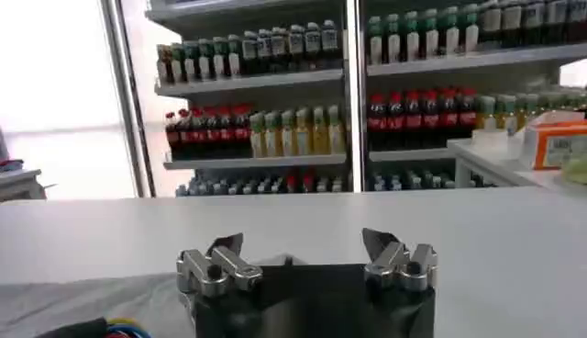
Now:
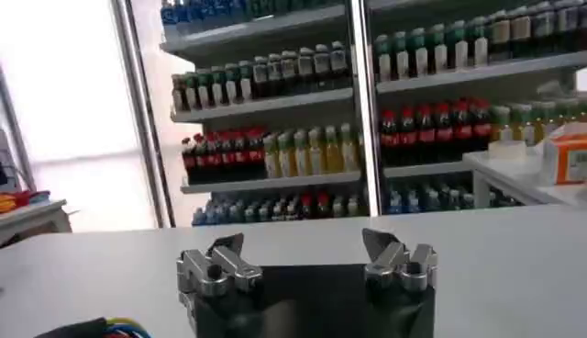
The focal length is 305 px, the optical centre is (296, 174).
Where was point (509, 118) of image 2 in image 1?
[494, 108]
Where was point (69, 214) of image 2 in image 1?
[45, 187]
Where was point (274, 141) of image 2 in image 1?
[261, 120]
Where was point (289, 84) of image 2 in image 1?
[278, 61]
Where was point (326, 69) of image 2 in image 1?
[316, 48]
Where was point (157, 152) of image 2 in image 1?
[139, 127]
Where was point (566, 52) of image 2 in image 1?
[553, 45]
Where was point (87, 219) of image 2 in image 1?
[64, 190]
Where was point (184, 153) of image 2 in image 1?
[168, 128]
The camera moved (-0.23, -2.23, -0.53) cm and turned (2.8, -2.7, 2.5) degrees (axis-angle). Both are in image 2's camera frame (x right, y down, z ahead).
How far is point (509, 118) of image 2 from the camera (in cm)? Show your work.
Same point in image 1: (494, 108)
Lens distortion: small
With the camera's turn undone = (494, 108) rotated by (-2.8, 2.7, -2.5) degrees = (510, 113)
Disparity in y = 113 − 118 = -5 px, too small to triangulate
Depth by eye ≈ 117.3 cm
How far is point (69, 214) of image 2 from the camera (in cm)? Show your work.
Same point in image 1: (45, 187)
Lens distortion: small
With the camera's turn undone = (45, 187) rotated by (-2.8, 2.7, -2.5) degrees = (68, 212)
Disparity in y = 212 − 214 = -2 px, too small to triangulate
Depth by eye ≈ 258.4 cm
